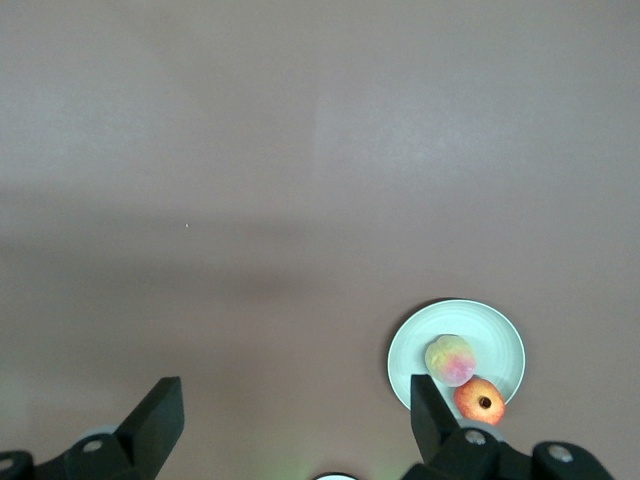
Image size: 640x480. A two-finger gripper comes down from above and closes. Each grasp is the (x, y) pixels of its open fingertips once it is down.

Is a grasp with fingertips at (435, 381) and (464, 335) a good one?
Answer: Yes

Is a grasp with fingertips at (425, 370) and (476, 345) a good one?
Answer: Yes

